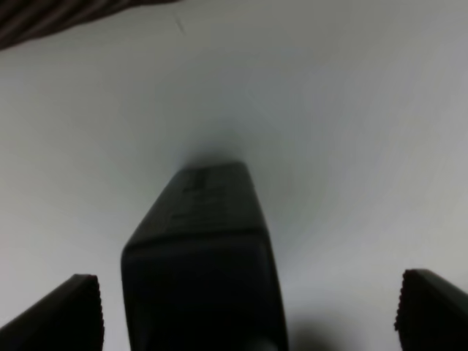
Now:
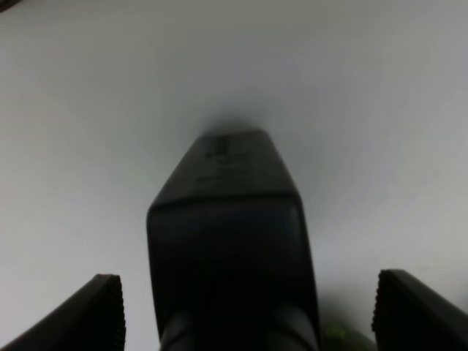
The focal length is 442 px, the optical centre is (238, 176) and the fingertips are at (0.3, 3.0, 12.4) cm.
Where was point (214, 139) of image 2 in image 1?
[194, 172]
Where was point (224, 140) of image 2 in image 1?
[202, 174]
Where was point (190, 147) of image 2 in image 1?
[170, 180]
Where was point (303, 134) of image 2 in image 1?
[282, 165]
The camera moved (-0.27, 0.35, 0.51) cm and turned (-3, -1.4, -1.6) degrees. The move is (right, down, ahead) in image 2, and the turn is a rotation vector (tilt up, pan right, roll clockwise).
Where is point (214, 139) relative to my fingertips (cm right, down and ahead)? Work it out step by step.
Same point in image 1: (194, 172)
Lens distortion: small
Without the rotation = (194, 172) rotated by (3, 1.4, 1.6) degrees = (205, 148)
Shift in x = 205 - 214 = -9 px, too small to triangulate
Depth by eye: about 16.7 cm
Right of the camera = (x - centre x) * depth / focal length = (214 - 238) * 16.7 / 442 = -0.9 cm
Down from the camera = (y - centre y) * depth / focal length = (139 - 176) * 16.7 / 442 = -1.4 cm
From the fingertips = (right, down, depth) - fingertips = (-0.9, -1.4, 16.7) - (0.3, 3.0, 12.4) = (-1.2, -4.4, 4.3) cm
Between the fingers? no
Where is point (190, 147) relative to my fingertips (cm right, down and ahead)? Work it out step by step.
Same point in image 1: (170, 180)
Lens distortion: small
Without the rotation = (170, 180) rotated by (3, 1.4, 1.6) degrees = (181, 155)
Shift in x = 181 - 190 = -9 px, too small to triangulate
Depth by eye: about 16.4 cm
Right of the camera = (x - centre x) * depth / focal length = (190 - 238) * 16.4 / 442 = -1.8 cm
Down from the camera = (y - centre y) * depth / focal length = (147 - 176) * 16.4 / 442 = -1.1 cm
From the fingertips = (right, down, depth) - fingertips = (-1.8, -1.1, 16.4) - (0.3, 3.0, 12.4) = (-2.1, -4.1, 4.0) cm
Between the fingers? no
